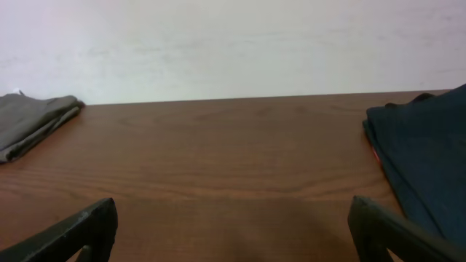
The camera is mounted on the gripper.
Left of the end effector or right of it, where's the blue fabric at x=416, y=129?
right
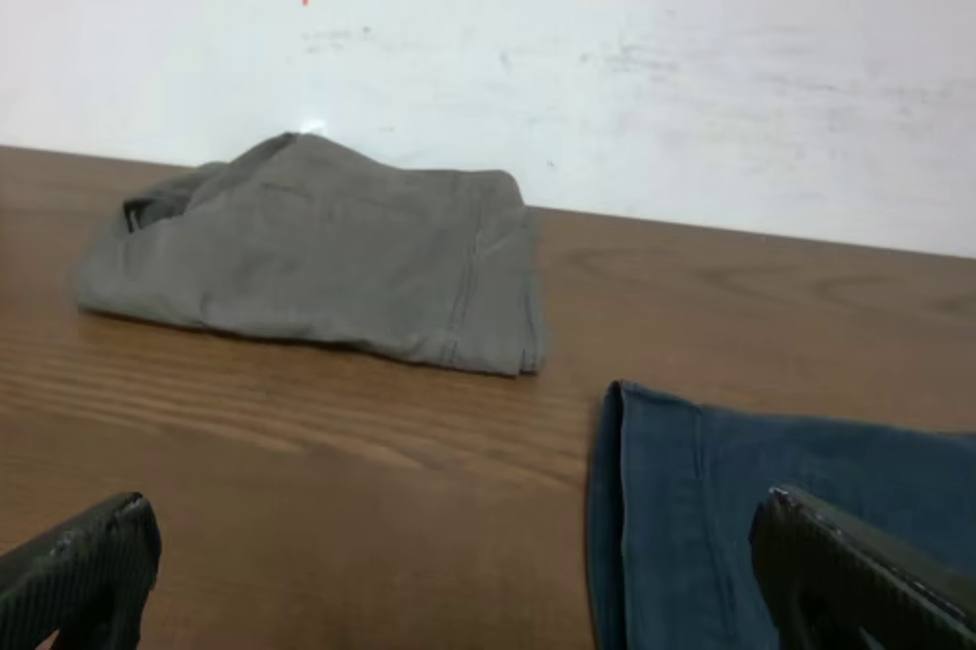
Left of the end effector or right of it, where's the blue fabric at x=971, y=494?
right
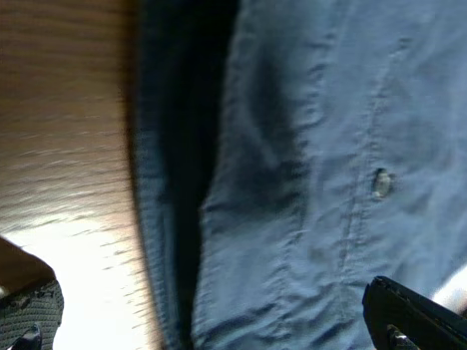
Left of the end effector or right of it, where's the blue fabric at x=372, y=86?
right
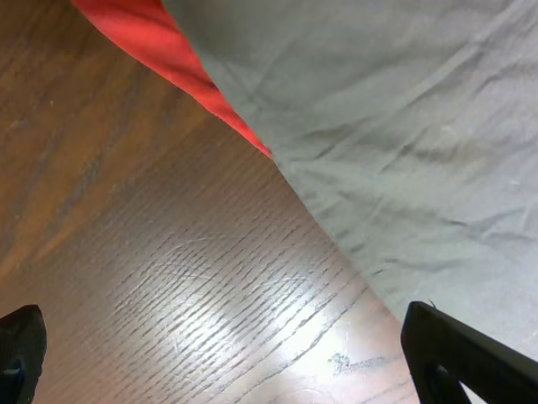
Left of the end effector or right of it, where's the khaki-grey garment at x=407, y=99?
right
